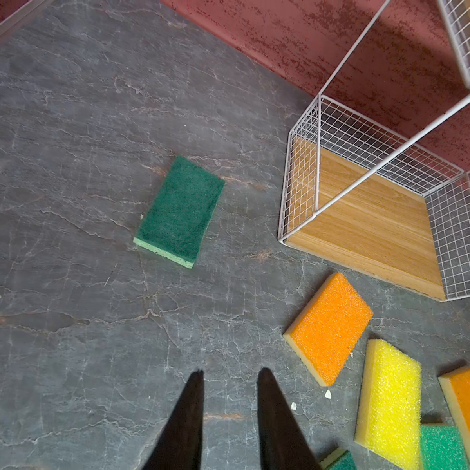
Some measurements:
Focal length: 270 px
1. If the robot turned its wrist camera as little as possible so that the orange sponge at [324, 333] ended up dead centre, would it turn right or left?
right
2. If the green sponge at [172, 229] and the orange sponge at [324, 333] were accidentally swapped, on which side of the green sponge at [172, 229] would the orange sponge at [324, 333] then be, left or right?
left
3. Would a leftward sideways sweep of the gripper, in the camera's view, be the direction that could clip the yellow sponge at [389, 428]?
no
4. If a sheet slid horizontally across the camera's lens and covered the green sponge at [172, 229] before the yellow sponge at [389, 428], which side did it come in from, right or left?
left
5. If the image is covered over from the bottom upward, is the green sponge at [172, 229] hidden before the yellow sponge at [389, 428]?
no
